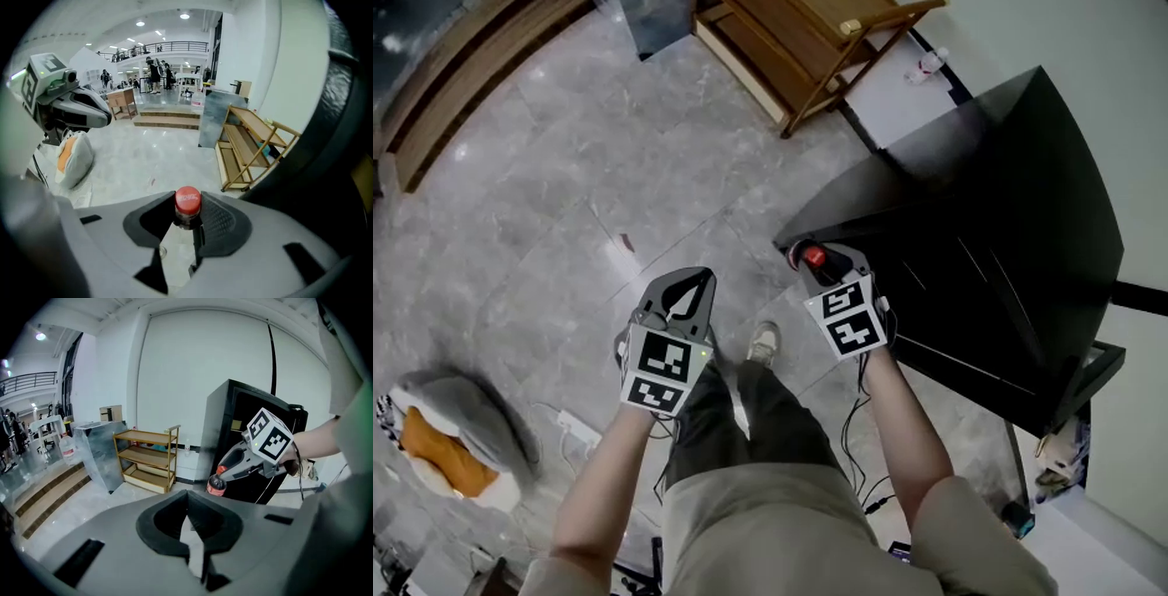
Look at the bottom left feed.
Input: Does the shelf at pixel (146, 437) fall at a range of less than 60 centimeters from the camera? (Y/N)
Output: N.
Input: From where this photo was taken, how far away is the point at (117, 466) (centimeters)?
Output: About 94.8 centimeters.
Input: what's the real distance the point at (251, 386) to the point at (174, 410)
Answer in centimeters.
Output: About 94.1 centimeters.
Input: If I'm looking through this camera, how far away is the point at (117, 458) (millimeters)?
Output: About 943 millimeters.
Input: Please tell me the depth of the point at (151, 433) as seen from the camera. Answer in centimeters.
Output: About 100.8 centimeters.
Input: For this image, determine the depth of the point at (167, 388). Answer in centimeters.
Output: About 96.2 centimeters.
